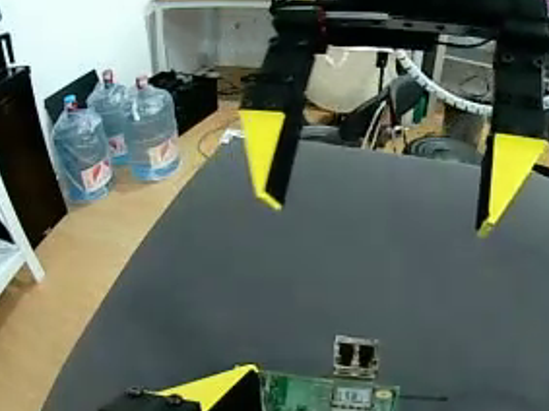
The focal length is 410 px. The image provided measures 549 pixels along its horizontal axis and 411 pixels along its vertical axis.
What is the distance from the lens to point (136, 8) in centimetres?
235.6

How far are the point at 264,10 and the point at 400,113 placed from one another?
6.962 ft

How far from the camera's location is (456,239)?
0.42 meters

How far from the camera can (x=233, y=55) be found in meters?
3.29

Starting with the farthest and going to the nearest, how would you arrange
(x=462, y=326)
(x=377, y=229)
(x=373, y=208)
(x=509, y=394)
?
1. (x=373, y=208)
2. (x=377, y=229)
3. (x=462, y=326)
4. (x=509, y=394)

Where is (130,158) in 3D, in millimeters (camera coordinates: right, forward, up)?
(-743, 1984, 237)

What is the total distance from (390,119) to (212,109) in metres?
1.60

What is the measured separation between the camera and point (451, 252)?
40.2 centimetres

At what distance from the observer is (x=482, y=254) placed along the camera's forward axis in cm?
39.3

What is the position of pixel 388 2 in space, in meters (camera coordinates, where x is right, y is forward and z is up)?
(0.046, 0.164, 0.092)

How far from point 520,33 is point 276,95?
11.2 cm

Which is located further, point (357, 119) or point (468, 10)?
point (357, 119)

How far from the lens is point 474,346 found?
0.30 metres

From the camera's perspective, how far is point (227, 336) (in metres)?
0.34

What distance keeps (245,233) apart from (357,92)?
4.369ft

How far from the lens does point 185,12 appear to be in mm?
2821

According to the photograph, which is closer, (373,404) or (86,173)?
(373,404)
